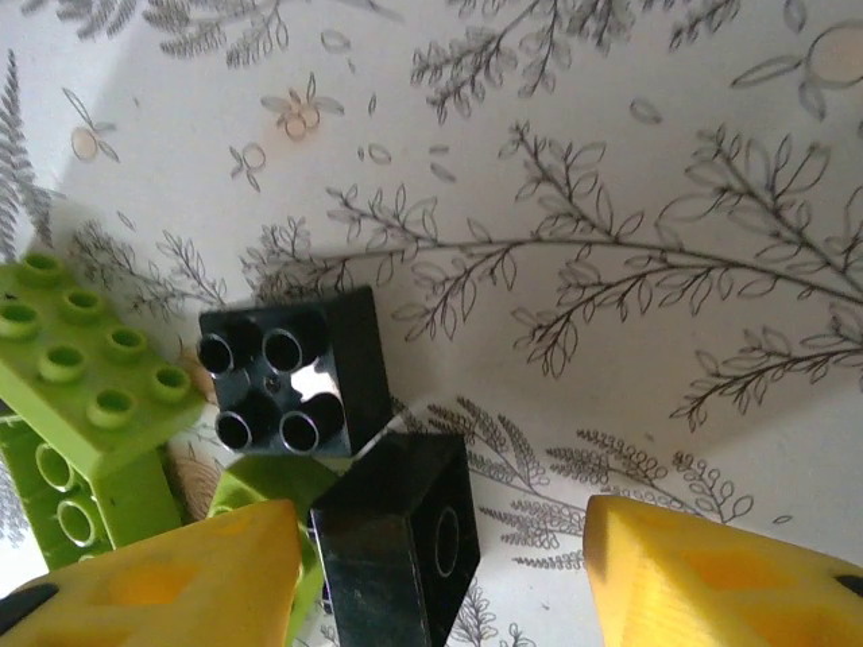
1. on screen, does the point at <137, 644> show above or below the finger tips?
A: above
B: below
B
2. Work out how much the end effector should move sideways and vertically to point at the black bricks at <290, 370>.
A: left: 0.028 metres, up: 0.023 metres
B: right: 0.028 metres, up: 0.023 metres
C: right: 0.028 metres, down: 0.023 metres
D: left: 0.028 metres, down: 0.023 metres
A
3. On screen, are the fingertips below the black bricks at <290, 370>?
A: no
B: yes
B
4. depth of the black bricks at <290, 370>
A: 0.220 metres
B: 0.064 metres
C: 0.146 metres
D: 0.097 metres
D
